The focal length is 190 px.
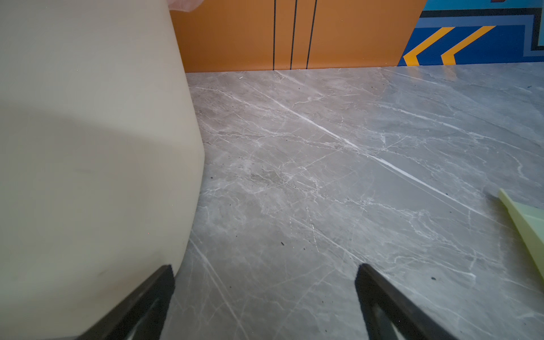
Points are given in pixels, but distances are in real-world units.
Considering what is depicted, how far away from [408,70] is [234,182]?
1.343 ft

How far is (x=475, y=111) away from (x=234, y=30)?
41.8 cm

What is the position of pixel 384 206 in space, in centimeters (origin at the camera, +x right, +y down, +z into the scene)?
(12.1, 3.7, 19.1)

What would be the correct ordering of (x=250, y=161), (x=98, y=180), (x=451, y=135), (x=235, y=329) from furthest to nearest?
(x=451, y=135) > (x=250, y=161) > (x=235, y=329) > (x=98, y=180)

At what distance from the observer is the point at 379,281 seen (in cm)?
7.7

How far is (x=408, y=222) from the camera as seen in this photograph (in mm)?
180

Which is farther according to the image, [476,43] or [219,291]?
[476,43]

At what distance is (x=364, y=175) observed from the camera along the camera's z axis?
21.5 cm

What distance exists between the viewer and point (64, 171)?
6.2 cm

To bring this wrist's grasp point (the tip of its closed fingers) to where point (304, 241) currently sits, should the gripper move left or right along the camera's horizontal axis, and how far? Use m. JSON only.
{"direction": "right", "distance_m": 0.036}

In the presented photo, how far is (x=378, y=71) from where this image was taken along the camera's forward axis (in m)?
0.374

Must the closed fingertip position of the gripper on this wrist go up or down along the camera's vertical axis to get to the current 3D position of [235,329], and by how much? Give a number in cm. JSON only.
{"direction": "down", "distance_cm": 5.6}

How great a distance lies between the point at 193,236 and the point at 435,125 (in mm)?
339

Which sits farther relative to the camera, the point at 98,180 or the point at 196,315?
the point at 196,315

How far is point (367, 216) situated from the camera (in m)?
0.185

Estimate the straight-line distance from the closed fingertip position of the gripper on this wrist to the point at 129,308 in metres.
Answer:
0.054

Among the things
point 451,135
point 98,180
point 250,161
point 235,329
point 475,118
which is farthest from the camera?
point 475,118

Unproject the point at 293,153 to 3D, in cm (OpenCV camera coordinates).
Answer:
(3.6, -1.4, 23.8)

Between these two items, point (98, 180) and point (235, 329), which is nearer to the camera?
point (98, 180)

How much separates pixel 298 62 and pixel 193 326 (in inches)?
17.21

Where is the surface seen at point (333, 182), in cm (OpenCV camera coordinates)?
(7.5, 1.7, 20.9)

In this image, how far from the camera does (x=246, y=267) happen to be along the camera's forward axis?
158mm

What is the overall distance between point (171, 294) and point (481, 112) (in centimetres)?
44.0

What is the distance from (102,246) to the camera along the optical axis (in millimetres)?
80

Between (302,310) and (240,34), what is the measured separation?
0.415 m

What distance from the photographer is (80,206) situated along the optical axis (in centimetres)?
6.9

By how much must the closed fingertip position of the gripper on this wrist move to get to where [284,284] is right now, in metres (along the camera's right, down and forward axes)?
(0.016, 0.036, 0.056)
